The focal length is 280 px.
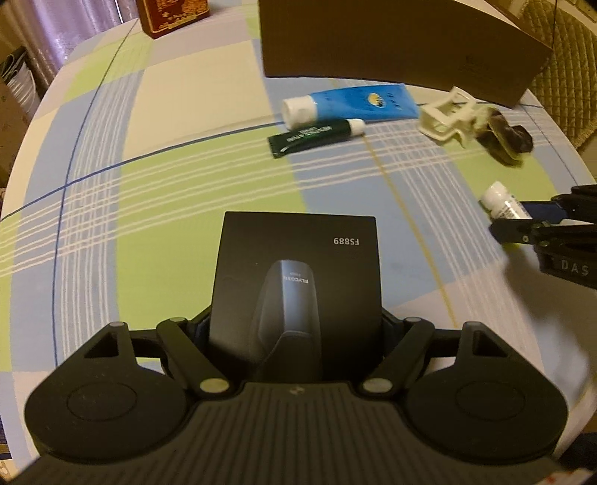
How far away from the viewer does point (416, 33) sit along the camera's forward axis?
19.8 cm

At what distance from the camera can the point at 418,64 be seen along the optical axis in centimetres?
23.4

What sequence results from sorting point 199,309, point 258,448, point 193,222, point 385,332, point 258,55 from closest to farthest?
point 258,448 < point 385,332 < point 199,309 < point 193,222 < point 258,55

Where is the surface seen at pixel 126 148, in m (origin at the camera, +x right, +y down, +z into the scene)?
(-0.162, -0.086, 0.219)

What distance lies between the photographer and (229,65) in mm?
270

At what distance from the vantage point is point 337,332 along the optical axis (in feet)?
0.37

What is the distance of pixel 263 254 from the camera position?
0.416 ft

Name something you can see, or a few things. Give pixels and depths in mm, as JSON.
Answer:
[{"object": "flat black carton", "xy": [298, 269], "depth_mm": 123}, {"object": "red tin", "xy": [172, 14], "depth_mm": 290}]

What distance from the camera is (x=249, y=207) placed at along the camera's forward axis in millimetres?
196

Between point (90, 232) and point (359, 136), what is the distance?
9.62 inches

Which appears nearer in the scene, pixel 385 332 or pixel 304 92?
pixel 385 332

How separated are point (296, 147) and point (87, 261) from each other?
19.3cm

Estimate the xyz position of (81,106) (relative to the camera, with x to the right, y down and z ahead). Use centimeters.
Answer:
(-28.1, -17.3, 25.1)

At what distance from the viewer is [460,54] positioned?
0.691ft

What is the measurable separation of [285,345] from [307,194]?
12.3 cm

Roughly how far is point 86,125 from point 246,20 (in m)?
0.28

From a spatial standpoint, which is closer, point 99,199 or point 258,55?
point 99,199

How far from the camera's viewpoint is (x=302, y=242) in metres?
0.13
